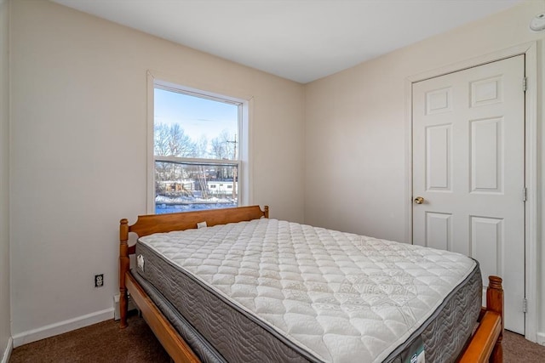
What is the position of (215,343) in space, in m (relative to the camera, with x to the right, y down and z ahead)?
(-0.23, 0.66, 1.06)

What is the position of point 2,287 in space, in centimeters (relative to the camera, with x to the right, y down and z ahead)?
(-167, 66, 162)

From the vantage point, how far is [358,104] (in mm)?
3086

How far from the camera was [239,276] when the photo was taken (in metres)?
1.25

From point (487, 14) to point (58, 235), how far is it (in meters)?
3.81

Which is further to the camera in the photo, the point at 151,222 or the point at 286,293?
the point at 151,222

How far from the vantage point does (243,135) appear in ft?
10.5

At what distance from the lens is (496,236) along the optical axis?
2.13m

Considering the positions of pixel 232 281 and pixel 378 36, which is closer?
pixel 232 281

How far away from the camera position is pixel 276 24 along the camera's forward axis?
2270mm

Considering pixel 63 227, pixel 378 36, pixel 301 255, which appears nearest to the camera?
pixel 301 255

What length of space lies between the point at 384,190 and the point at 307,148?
4.14 feet

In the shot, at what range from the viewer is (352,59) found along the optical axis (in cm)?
294

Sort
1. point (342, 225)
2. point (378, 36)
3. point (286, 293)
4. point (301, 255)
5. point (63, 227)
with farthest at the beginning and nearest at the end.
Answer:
point (342, 225) → point (378, 36) → point (63, 227) → point (301, 255) → point (286, 293)

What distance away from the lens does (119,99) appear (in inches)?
89.2

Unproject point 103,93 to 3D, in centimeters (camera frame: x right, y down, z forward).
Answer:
(-141, -74, 219)

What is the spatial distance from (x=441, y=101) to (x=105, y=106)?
9.78 ft

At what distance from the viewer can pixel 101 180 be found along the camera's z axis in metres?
2.18

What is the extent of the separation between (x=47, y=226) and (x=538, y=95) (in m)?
3.78

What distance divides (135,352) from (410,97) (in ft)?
10.4

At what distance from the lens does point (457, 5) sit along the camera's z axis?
201cm

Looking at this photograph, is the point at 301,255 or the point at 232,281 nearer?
the point at 232,281

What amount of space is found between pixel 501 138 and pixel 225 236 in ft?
7.73
